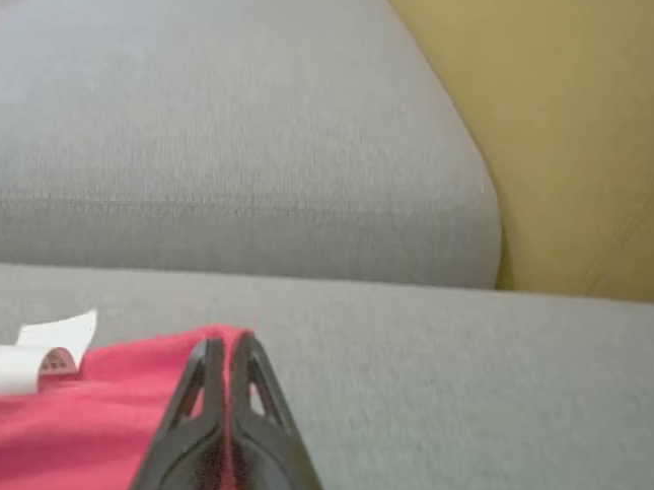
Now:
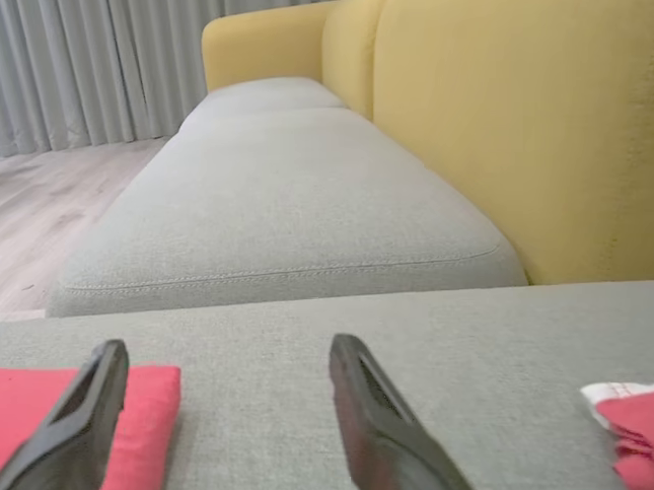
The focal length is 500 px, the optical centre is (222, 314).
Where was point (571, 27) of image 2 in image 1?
out of view
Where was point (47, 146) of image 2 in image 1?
out of view
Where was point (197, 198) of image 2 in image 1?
[91, 55]
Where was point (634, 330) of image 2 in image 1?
[652, 460]
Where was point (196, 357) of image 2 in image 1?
out of view
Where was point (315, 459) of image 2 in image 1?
out of view
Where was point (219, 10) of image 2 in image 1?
out of view
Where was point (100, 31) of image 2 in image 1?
out of view
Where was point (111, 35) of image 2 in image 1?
out of view
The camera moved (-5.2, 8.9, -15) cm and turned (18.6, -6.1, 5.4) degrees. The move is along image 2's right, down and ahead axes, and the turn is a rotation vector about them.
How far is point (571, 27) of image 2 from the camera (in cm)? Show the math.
Same point in image 1: out of view, so can't triangulate
Depth ~ 47.0 cm
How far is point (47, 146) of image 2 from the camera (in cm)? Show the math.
Same point in image 1: out of view, so can't triangulate
Depth ~ 363.8 cm
